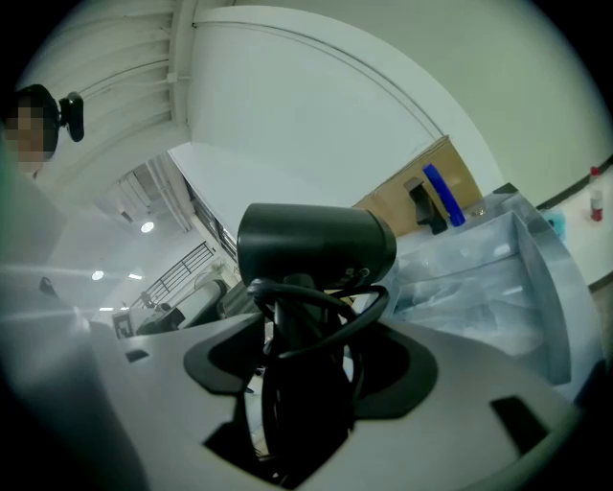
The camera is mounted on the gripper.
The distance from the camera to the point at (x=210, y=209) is 205.3 centimeters.
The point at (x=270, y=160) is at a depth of 71.3 centimeters.
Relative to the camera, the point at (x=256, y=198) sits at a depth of 103.5 centimeters.
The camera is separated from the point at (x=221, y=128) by 75.8 centimeters.
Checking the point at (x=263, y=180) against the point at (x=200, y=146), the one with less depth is the point at (x=263, y=180).
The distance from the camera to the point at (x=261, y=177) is 85.0 centimeters.
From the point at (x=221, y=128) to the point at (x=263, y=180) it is 51.8 centimeters.
